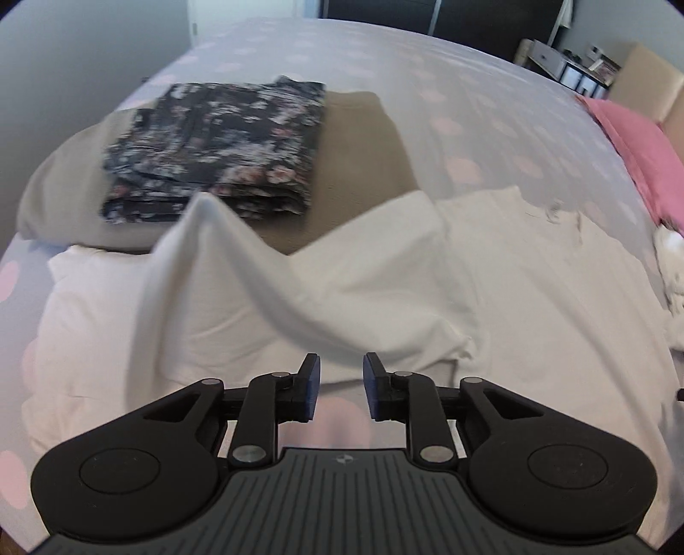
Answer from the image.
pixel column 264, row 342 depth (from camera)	24.3 centimetres
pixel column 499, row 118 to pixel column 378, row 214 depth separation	33.8 centimetres
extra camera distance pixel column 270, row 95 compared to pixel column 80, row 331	10.6 centimetres
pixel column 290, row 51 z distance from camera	70.4 centimetres
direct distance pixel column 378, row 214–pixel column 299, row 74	54.0 centimetres
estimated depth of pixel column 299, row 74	61.2 centimetres
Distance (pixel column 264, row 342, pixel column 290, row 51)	84.0 centimetres
